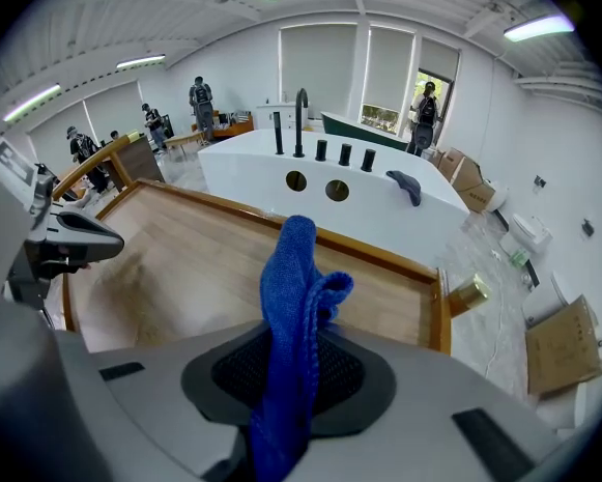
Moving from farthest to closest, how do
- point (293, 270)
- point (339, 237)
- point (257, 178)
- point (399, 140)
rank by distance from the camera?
point (399, 140), point (257, 178), point (339, 237), point (293, 270)

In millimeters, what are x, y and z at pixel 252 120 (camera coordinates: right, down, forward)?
(-1099, -2822, 3065)

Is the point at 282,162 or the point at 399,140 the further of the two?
the point at 399,140

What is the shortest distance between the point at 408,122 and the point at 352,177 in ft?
10.628

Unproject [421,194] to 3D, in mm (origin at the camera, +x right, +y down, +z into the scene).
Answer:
(475, -185, 530)

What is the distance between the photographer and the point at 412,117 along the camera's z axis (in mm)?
2218

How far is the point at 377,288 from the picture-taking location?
5.15 inches

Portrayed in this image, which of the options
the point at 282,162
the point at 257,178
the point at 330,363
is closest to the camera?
the point at 330,363

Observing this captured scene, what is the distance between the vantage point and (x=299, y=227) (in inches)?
4.37

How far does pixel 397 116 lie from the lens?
7.776 ft

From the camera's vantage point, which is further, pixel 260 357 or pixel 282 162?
pixel 282 162

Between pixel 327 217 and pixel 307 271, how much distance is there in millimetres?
721

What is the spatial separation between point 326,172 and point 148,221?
2.073ft

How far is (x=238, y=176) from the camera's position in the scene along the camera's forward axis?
2.696 feet

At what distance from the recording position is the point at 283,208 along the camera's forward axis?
2.855 feet

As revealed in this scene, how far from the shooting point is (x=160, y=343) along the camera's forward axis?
0.304ft

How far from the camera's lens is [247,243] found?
0.164 m

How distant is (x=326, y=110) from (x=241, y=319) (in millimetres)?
3860

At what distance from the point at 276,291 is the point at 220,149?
1013 millimetres

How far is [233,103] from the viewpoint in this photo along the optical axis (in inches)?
112.06

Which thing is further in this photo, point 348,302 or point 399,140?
point 399,140

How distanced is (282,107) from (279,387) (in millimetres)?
3571

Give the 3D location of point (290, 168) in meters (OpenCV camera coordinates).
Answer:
(-0.045, -0.335, 0.687)
